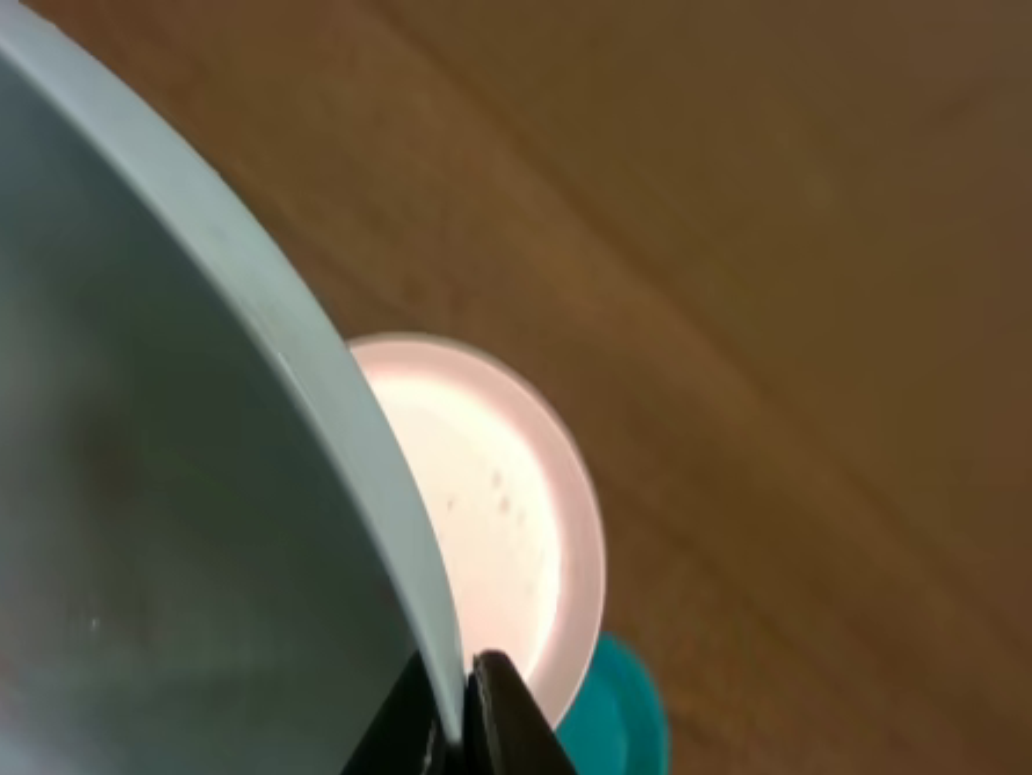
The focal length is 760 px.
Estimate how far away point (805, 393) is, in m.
0.552
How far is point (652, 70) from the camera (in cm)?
41.4
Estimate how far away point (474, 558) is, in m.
0.321
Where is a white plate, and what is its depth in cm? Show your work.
Position in the image: (497, 465)
Edge pixels: (444, 340), (572, 696)
Size in the image = sqrt((572 - 444)**2 + (696 - 340)**2) = 378 px
True size ~ 16.0 cm
Distance = focal length * true size / size in the image = 760 * 16.0 / 378 = 32.2 cm
